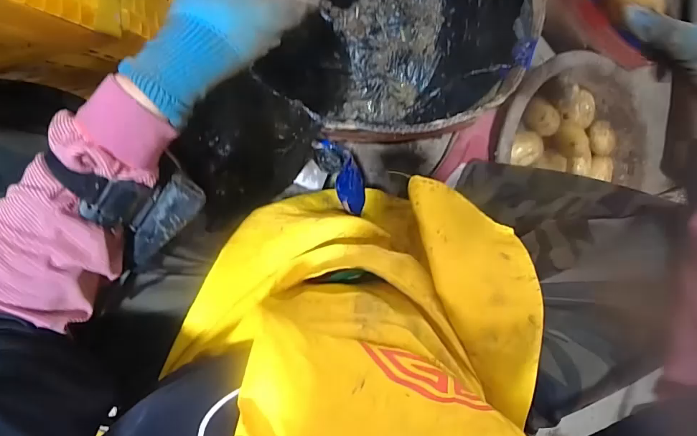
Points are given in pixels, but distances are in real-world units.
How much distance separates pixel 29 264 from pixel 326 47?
1.666ft

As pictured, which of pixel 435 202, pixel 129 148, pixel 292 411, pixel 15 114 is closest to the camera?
pixel 292 411

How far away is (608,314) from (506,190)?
245 millimetres

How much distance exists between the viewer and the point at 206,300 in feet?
1.164

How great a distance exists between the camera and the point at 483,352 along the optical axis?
0.371m

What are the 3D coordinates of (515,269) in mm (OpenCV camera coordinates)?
(161, 50, 400)

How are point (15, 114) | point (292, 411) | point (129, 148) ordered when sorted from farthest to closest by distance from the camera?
point (15, 114) > point (129, 148) > point (292, 411)

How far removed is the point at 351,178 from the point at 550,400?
0.350 m

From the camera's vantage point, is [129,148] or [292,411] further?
[129,148]

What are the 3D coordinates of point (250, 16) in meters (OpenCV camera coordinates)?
(-0.055, -0.120, 0.238)

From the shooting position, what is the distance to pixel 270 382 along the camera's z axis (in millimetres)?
216

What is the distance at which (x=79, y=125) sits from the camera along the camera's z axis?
222mm

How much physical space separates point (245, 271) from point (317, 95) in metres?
0.339

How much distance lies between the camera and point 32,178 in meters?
0.222

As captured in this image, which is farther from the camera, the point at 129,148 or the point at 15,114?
the point at 15,114

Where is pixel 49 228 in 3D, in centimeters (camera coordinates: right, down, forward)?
(-17.5, 0.9, 21.8)

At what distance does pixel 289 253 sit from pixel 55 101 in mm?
245

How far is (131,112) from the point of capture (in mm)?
224

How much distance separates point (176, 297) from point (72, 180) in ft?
0.501

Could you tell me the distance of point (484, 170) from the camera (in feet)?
2.026

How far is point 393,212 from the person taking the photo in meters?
0.556

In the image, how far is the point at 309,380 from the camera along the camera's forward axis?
228 millimetres

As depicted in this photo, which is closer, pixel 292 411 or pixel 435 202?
pixel 292 411
